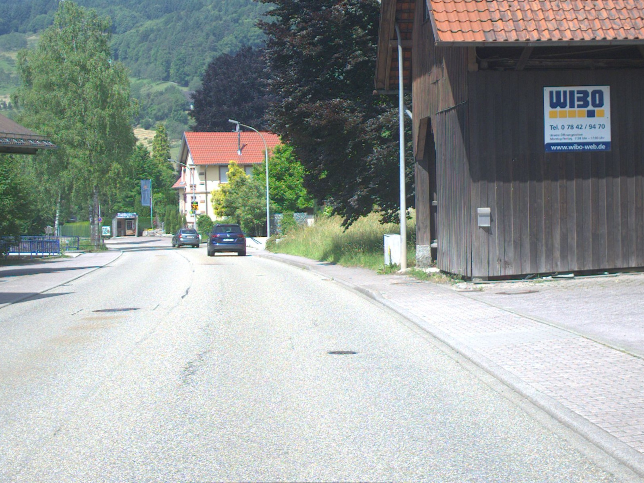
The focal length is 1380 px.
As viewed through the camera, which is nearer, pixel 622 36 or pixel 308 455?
pixel 308 455

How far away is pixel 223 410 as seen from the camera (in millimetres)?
10945

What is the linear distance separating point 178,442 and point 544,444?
2.51 metres

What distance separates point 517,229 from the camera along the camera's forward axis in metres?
26.9

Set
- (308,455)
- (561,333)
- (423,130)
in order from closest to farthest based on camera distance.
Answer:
1. (308,455)
2. (561,333)
3. (423,130)

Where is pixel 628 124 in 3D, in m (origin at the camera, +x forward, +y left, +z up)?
(26.86, -5.93, 2.24)

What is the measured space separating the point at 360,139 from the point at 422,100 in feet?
8.64

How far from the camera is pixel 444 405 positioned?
11318 millimetres

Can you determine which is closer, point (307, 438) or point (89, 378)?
point (307, 438)

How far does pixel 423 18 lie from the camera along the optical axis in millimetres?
34451

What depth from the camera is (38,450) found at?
8.95 metres

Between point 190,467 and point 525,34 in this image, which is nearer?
point 190,467

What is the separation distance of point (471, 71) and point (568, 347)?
13258mm

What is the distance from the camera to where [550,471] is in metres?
8.37

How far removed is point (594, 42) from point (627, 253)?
14.3 ft

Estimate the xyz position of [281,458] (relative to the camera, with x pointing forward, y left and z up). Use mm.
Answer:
(8891, 262, -1389)

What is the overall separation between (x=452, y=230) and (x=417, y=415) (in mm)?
20042

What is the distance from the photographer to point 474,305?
22.5 m

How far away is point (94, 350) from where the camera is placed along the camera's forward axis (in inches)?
634

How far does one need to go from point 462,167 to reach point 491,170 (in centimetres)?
231

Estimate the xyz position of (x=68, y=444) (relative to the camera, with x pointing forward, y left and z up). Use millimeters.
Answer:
(9198, 1696, -1349)

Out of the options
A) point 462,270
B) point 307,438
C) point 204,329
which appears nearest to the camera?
point 307,438

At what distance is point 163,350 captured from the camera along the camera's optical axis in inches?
621
